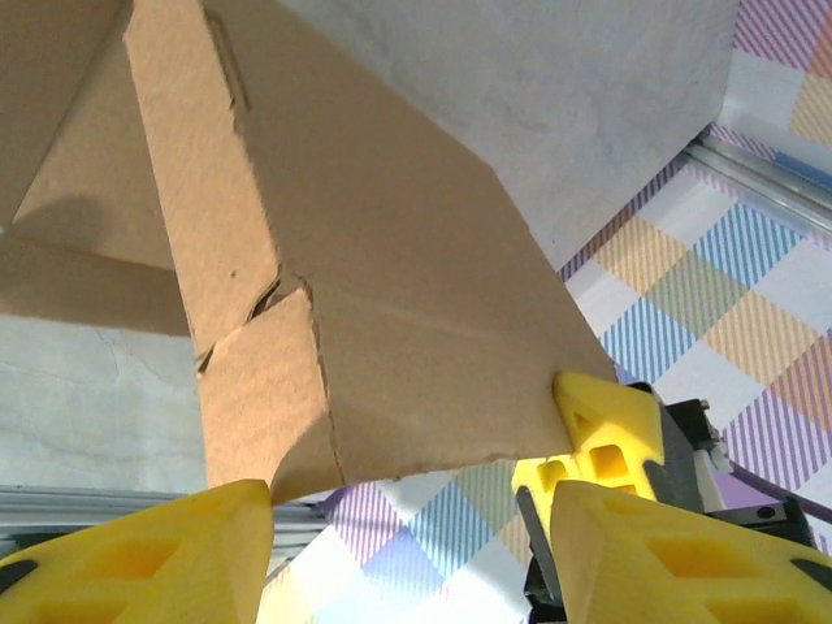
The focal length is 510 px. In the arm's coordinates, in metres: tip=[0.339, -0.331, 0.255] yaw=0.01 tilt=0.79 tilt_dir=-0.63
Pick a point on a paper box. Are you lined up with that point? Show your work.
Paper box: at (382, 319)
Spot straight below the gripper: (384, 471)
Gap right in the picture ≈ 0.021 m
Gap up in the picture ≈ 0.004 m
Picture right, in the arm's axes = (cos(yaw), sin(yaw)) = (cos(0.01), sin(0.01)) = (1.000, 0.010)
Picture up, in the arm's axes = (-sin(yaw), cos(yaw)) = (-0.010, 1.000)
Move = gap right · picture right + gap up · picture up = 0.021 · (1.000, 0.010) + 0.004 · (-0.010, 1.000) = (0.021, 0.004) m
New position = tip + move = (0.339, -0.331) + (0.021, 0.004) = (0.360, -0.327) m
Distance to move = √(0.021² + 0.004²) = 0.021 m
Lined up (within 0.02 m)? 0.021 ≥ 0.02, so no
